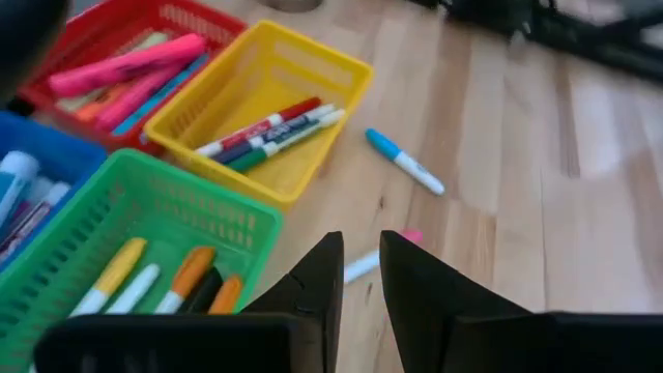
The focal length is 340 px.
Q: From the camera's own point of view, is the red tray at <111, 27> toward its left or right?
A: Left.
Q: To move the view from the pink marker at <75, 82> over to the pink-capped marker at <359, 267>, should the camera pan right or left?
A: Right.
